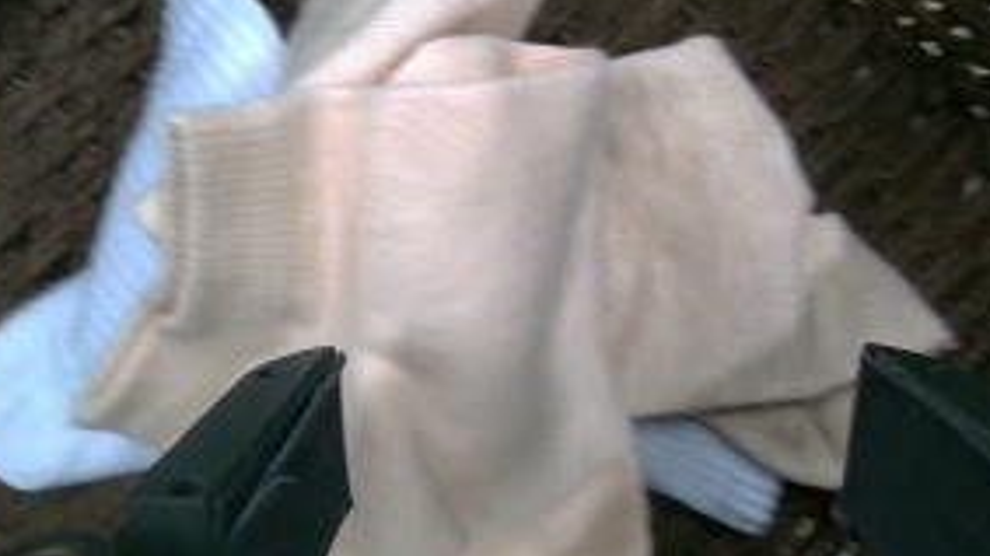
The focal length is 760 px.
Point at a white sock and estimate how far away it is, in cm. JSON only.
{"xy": [701, 473], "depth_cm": 18.0}
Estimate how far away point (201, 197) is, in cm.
11.6
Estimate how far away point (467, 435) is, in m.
0.140
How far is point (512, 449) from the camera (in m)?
0.147
